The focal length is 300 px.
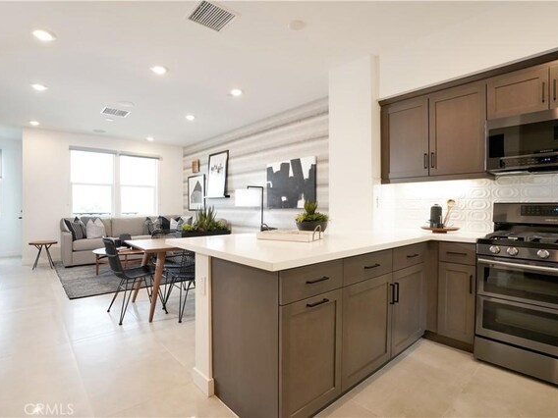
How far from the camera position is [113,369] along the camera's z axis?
2173 mm

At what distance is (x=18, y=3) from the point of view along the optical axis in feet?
7.46

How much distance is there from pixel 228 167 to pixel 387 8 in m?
4.36

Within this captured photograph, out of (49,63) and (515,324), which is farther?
(49,63)

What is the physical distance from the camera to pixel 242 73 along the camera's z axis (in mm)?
3540

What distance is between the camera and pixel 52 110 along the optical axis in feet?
16.0

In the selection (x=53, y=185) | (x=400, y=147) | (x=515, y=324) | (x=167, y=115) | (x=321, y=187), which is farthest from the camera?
(x=53, y=185)

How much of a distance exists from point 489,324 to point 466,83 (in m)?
2.01

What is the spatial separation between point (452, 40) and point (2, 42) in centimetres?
415

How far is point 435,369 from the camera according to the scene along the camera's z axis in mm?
2210

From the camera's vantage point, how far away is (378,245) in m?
1.94

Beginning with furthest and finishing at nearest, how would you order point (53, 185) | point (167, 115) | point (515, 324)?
point (53, 185) → point (167, 115) → point (515, 324)

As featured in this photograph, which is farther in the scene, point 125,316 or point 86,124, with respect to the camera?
point 86,124

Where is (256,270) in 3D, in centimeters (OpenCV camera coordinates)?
(-11, 31, 153)

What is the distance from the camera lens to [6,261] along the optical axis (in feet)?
20.8

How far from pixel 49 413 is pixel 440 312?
283cm

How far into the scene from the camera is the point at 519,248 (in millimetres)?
2127

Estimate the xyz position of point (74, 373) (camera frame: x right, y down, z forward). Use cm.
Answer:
(-145, 117, 210)

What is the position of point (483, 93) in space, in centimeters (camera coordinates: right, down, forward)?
(173, -98, 258)

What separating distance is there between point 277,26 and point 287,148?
234 centimetres

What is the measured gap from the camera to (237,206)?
577cm

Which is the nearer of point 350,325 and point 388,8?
point 350,325

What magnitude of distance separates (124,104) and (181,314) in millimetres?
3400
